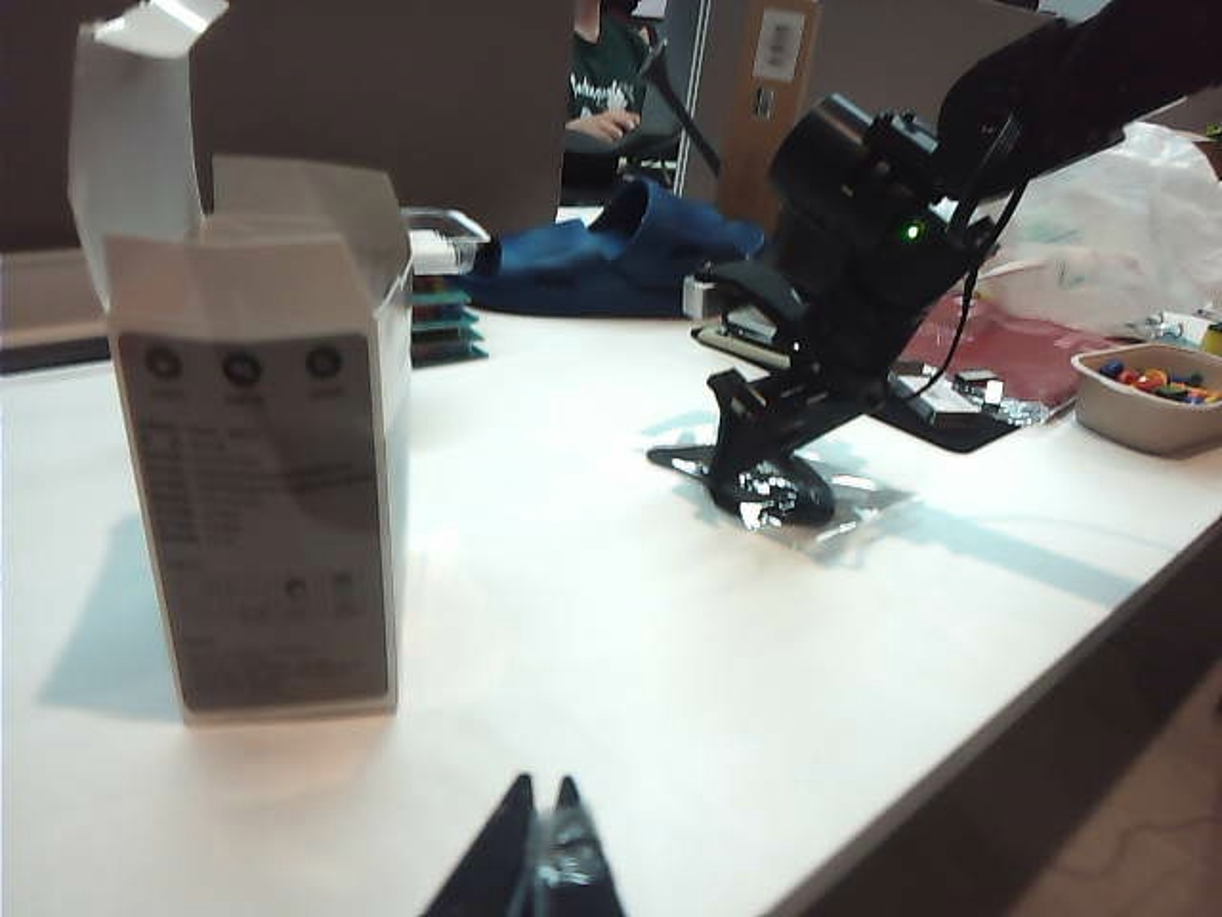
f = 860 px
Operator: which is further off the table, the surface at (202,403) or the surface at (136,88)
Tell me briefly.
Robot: The one that's higher is the surface at (136,88).
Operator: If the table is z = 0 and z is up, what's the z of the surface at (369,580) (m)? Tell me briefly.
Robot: Measured up from the table, the surface at (369,580) is at 0.068m.
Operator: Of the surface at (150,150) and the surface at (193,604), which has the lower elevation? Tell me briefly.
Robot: The one that's lower is the surface at (193,604).
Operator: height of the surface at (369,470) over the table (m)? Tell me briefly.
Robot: Relative to the table, the height of the surface at (369,470) is 0.113m.
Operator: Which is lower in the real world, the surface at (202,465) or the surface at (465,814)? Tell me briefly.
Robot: The one that's lower is the surface at (465,814).
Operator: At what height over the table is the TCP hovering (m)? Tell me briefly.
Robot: To bring its tips level with the table, the hand must descend 0.184m.
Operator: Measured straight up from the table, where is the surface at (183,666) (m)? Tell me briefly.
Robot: Relative to the table, the height of the surface at (183,666) is 0.032m.
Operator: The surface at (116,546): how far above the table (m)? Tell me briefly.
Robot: Measured up from the table, the surface at (116,546) is at 0.000m.
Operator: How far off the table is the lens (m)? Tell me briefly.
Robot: The camera is 0.262m above the table.
